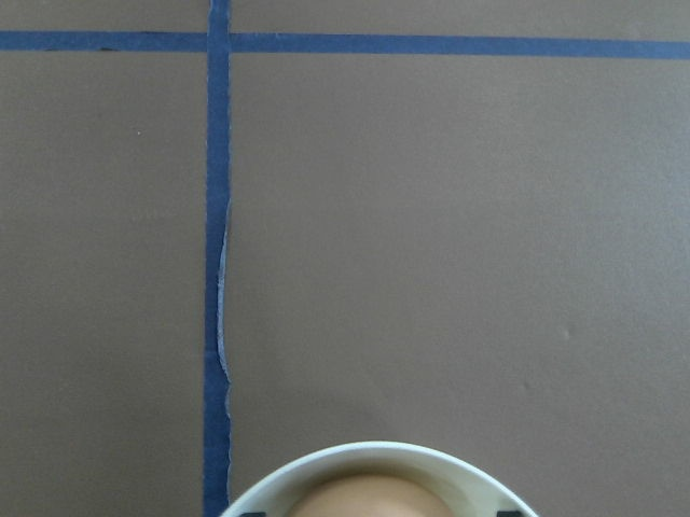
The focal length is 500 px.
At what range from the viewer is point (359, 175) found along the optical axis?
0.218m

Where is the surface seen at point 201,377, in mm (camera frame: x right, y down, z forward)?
(-55, 44, 192)

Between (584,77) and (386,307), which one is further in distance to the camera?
(584,77)

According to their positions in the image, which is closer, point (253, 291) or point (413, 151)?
point (253, 291)

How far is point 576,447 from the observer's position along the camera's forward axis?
7.85 inches

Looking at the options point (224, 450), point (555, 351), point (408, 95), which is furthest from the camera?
point (408, 95)

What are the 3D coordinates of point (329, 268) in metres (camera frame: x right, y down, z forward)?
(-0.007, 0.003, 0.207)

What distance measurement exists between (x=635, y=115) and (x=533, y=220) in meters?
0.079

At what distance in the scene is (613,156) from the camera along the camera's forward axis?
23.3cm

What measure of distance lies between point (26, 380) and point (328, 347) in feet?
0.370

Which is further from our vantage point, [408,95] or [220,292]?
[408,95]

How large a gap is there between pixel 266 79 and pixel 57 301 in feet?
0.417

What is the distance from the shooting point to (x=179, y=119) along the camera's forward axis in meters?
0.216

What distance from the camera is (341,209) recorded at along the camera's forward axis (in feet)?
0.700

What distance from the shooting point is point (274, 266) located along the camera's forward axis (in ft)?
0.671

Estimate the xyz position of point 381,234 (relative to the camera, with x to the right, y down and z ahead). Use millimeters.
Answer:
(15, -12, 213)

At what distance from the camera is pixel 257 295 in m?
0.201

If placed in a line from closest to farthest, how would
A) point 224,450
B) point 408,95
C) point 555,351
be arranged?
1. point 224,450
2. point 555,351
3. point 408,95

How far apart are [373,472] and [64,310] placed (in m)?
0.131

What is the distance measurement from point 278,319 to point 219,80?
0.110 meters

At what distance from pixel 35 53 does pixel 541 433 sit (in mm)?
266

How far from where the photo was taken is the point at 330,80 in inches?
8.96

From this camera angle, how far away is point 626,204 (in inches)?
8.96
